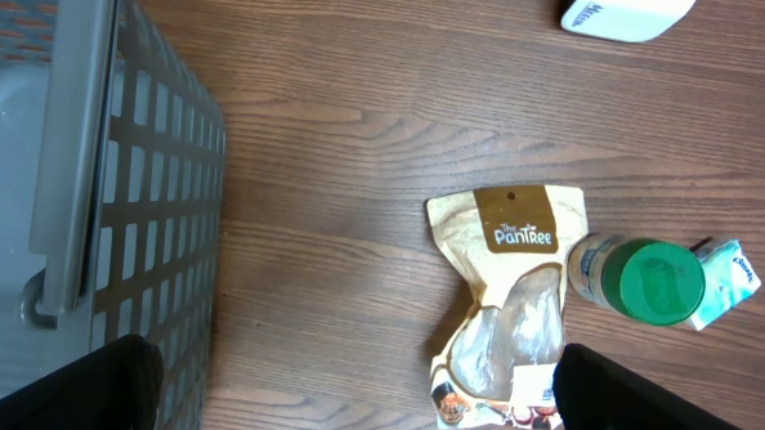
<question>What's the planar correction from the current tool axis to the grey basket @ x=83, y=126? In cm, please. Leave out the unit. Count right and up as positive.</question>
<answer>(-8.6, +3.9)</answer>
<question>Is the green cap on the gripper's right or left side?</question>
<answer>right</answer>
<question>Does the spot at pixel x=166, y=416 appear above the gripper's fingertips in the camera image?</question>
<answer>no</answer>
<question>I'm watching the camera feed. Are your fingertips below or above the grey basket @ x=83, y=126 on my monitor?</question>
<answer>below</answer>
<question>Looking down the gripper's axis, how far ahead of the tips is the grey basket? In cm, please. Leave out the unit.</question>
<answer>6.0</answer>
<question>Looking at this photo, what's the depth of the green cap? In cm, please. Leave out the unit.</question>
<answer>32.0</answer>
